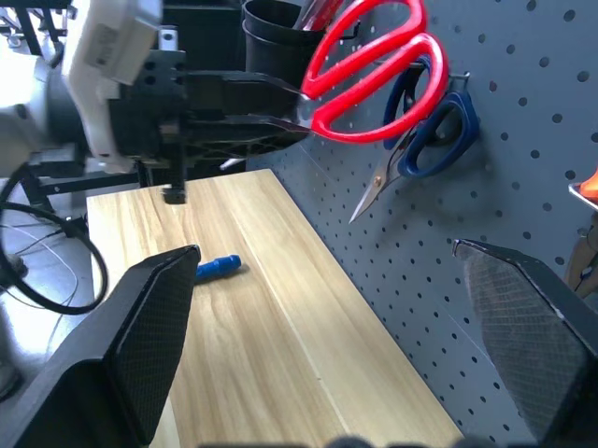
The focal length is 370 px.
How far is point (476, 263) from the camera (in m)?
0.095
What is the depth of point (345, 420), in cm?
33.9
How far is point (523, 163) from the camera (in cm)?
23.0
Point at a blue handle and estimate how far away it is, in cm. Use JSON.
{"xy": [455, 100], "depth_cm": 25.5}
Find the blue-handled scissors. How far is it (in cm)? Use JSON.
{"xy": [402, 151], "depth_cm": 30.8}
